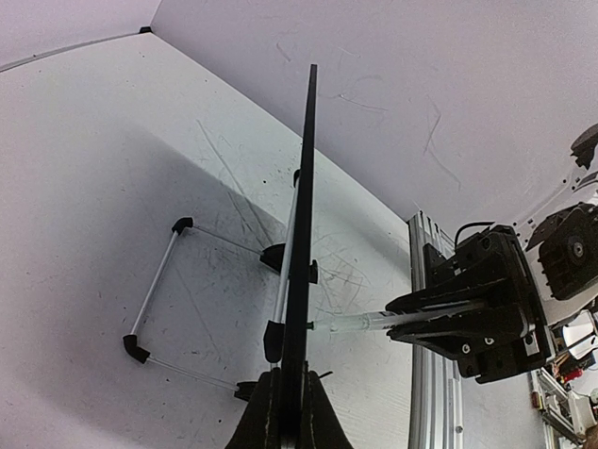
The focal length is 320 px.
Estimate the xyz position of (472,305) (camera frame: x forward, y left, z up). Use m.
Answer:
(0.173, -0.106, -0.049)

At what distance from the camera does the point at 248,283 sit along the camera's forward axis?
33.6 cm

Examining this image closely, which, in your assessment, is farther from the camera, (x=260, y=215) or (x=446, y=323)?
(x=260, y=215)

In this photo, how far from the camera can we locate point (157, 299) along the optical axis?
0.26 m

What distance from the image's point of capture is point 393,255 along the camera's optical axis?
0.56 m

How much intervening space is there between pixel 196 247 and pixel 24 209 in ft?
0.60

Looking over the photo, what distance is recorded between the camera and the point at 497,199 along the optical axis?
0.63 meters

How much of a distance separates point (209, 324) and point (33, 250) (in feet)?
0.57

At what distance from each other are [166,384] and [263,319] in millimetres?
124

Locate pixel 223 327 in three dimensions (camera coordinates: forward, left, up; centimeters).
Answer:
(28.5, 7.1, -9.7)

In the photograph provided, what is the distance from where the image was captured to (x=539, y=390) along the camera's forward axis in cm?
57.6

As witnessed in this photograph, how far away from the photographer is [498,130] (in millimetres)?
551

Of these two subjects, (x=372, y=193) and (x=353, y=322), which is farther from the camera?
(x=372, y=193)

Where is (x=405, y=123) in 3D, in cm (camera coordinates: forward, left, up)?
(59.8, -21.3, 20.2)

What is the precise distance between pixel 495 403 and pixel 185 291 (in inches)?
22.83

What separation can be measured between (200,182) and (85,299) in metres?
0.21

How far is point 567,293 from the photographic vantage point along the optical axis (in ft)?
0.42

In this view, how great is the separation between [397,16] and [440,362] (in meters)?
0.60

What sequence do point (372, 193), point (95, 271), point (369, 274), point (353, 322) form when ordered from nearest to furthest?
point (353, 322), point (95, 271), point (369, 274), point (372, 193)

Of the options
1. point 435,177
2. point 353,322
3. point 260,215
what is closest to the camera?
point 353,322

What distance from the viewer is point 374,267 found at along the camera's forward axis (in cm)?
50.0

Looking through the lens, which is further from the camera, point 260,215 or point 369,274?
point 369,274

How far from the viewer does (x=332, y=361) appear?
0.34 meters
